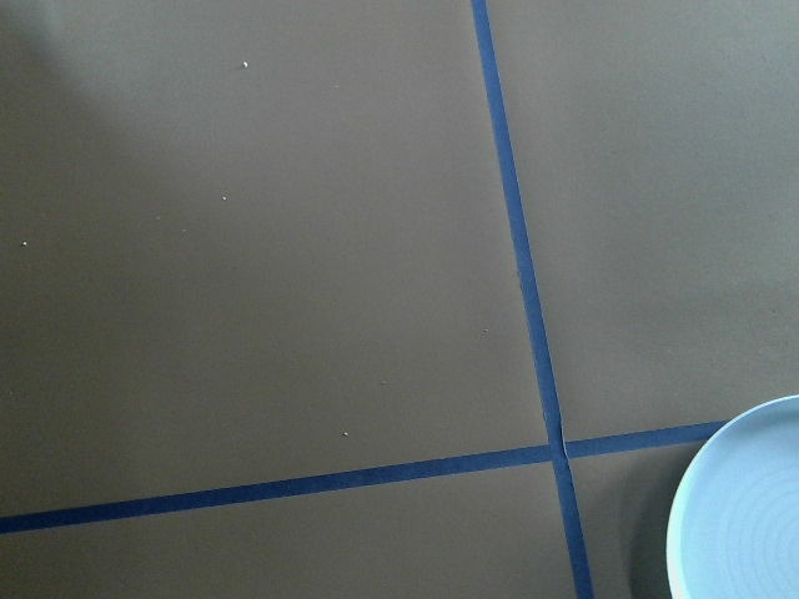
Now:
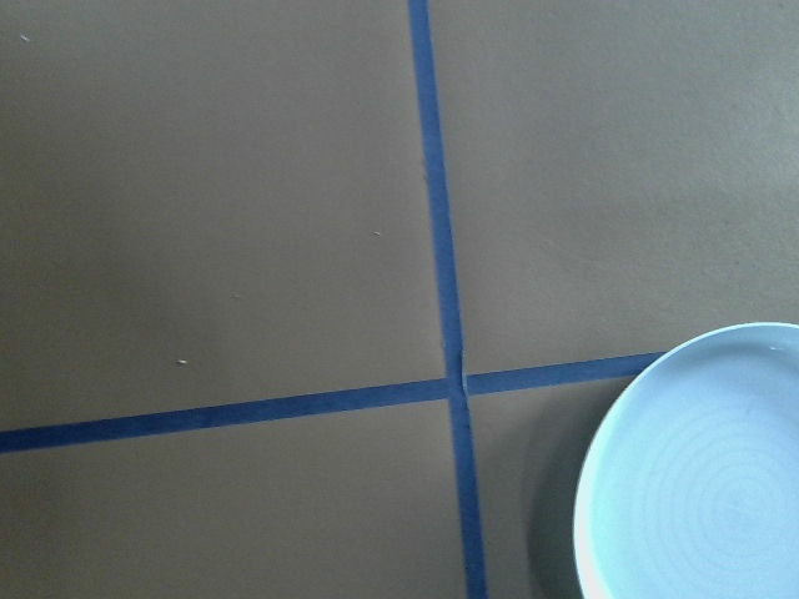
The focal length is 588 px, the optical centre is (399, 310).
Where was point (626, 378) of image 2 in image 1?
[700, 442]
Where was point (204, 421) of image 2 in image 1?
[363, 481]
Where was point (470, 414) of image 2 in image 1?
[571, 474]
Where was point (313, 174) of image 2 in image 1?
[438, 290]
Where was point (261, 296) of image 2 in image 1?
[402, 383]
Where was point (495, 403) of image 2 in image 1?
[591, 464]
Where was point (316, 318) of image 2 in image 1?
[444, 399]
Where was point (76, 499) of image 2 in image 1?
[270, 543]
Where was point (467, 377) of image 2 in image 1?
[567, 443]
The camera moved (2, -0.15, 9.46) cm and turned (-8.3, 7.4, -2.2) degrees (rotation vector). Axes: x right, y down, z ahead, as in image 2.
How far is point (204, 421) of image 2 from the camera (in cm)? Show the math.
Same point in image 1: (363, 481)
Lens distortion: small
With the camera's turn undone = (363, 481) rotated by (8.3, -7.4, 2.2) degrees = (283, 391)
Parallax in x = 283 − 204 = 79 px
Pixels from centre = 283 − 399 = -116 px
Depth = (focal length × move right − pixels from centre × move ahead) ÷ parallax = (588 × 2 − (-116) × 9.46) ÷ 79 = (1176 − (-1097.36)) ÷ 79 = 2273.36 ÷ 79 = 28.8 cm
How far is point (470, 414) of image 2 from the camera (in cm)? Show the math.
Same point in image 1: (571, 474)
Lens distortion: small
With the camera's turn undone = (571, 474) rotated by (8.3, -7.4, 2.2) degrees = (483, 387)
Parallax in y = 387 − 414 = -27 px
Pixels from centre = 387 − 310 = 77 px
Depth = (focal length × move down − pixels from centre × move ahead) ÷ parallax = (588 × (-0.15) − 77 × 9.46) ÷ (-27) = (-88.2 − 728.42) ÷ (-27) = -816.62 ÷ (-27) = 30.2 cm
